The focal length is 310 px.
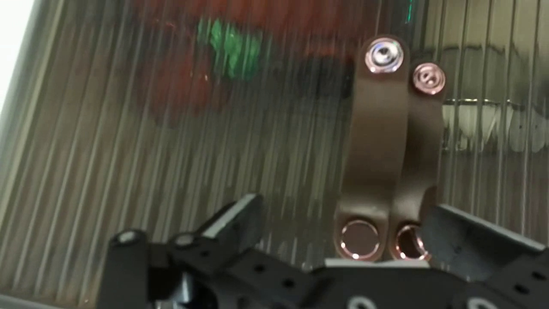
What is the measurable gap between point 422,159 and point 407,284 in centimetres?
7.5

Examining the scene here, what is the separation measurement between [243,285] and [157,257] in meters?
0.028

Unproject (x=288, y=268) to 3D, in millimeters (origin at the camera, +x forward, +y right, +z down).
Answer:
(86, 3, 31)

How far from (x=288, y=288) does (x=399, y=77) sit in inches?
3.88

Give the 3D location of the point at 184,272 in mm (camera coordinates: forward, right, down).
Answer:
(107, -31, 40)

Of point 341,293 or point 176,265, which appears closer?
point 341,293

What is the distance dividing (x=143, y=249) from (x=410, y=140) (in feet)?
0.395

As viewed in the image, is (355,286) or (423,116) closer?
(355,286)

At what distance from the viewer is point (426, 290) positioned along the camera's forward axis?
0.086 metres

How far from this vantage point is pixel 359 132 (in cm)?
13.4

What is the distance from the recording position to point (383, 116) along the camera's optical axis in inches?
5.23

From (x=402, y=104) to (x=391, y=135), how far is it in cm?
1.4

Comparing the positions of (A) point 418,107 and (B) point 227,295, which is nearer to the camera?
(B) point 227,295

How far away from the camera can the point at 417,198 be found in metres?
0.147

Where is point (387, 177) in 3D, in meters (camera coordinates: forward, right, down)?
(0.135, 0.047, 0.009)

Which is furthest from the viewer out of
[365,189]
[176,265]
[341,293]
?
[365,189]

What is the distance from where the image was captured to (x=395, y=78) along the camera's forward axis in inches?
5.26

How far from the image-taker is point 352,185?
0.450 feet

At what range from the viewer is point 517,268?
9.0cm

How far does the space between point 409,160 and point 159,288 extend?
0.384 ft

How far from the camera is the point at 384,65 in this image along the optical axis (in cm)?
13.4

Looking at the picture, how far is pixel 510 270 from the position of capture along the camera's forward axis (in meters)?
0.087

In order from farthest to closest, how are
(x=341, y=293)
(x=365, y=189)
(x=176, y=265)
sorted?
1. (x=365, y=189)
2. (x=176, y=265)
3. (x=341, y=293)
